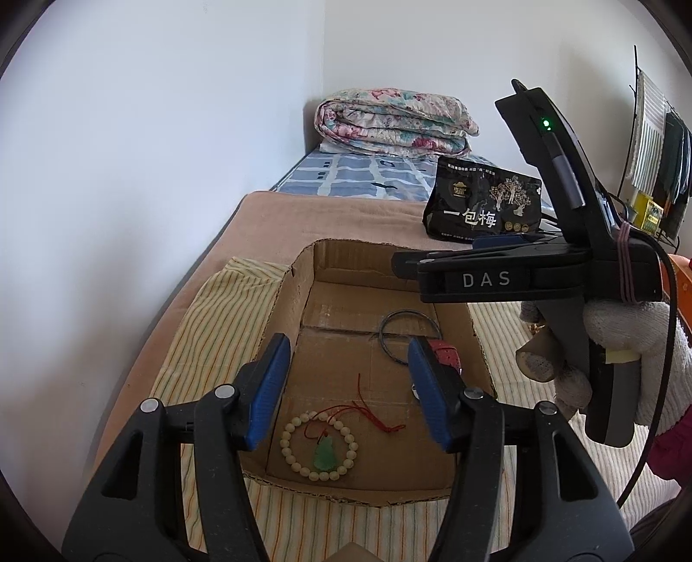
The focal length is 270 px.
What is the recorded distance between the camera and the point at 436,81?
1222mm

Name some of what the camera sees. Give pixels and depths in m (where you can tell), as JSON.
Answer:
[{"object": "black snack bag", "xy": [485, 203], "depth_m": 0.431}, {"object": "green pendant", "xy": [325, 458], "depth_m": 0.167}, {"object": "red watch strap", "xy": [446, 352], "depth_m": 0.196}, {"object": "red cord", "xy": [368, 411]}, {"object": "cream bead bracelet", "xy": [290, 454]}, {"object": "open cardboard box", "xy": [286, 298], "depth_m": 0.250}]

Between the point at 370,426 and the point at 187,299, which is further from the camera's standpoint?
the point at 187,299

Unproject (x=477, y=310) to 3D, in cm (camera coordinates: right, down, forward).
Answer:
(17.1, 5.0, 31.8)

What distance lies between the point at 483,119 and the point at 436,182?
4.613 feet

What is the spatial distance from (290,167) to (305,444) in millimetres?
917

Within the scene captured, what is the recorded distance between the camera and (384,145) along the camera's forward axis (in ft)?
3.515

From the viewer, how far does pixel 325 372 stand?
238 millimetres

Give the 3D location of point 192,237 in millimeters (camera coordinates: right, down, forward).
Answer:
(-248, -56, 375)

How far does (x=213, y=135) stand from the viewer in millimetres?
385

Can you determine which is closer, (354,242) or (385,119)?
(354,242)

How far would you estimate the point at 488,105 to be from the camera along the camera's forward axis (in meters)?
1.263

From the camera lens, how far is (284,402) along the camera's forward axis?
20.9 centimetres

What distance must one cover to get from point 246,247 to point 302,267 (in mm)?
168

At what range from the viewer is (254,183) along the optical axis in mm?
606

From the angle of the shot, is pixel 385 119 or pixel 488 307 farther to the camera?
pixel 385 119

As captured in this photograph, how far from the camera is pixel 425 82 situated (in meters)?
1.234

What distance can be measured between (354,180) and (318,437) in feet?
2.339
